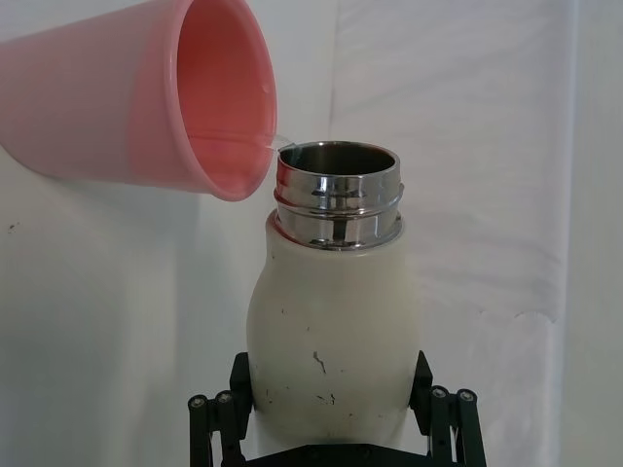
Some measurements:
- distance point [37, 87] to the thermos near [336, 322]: 11.8 centimetres
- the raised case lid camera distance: not visible
